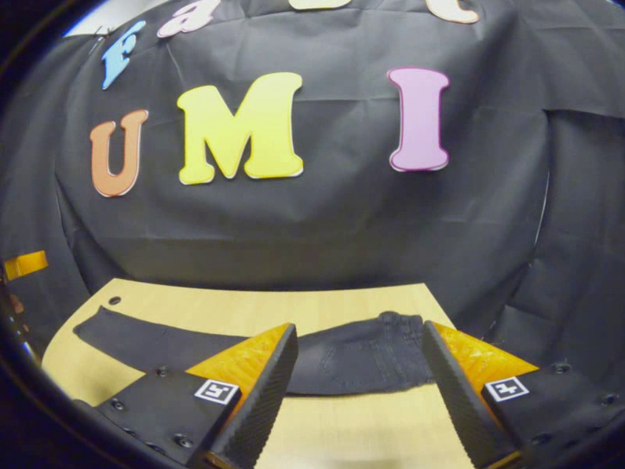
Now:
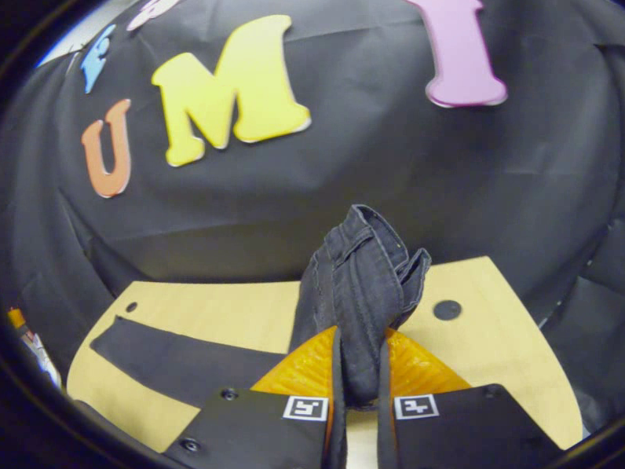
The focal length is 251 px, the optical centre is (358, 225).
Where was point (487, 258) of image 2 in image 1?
[423, 284]
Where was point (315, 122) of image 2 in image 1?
[306, 171]
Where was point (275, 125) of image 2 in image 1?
[277, 169]
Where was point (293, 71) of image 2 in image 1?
[296, 126]
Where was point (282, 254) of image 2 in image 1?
[265, 270]
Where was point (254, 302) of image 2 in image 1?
[234, 305]
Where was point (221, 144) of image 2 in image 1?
[230, 175]
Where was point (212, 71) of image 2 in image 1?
[233, 111]
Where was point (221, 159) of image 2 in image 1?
[227, 185]
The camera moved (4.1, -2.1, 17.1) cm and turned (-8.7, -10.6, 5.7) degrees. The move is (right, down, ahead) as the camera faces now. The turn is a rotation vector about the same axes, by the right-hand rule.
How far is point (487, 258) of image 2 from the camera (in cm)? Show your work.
In image 1: (423, 284)
Lens distortion: too large to triangulate
Depth by eye ≈ 56.2 cm
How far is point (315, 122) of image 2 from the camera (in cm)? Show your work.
In image 1: (306, 171)
Lens distortion: too large to triangulate
Depth by eye ≈ 41.0 cm
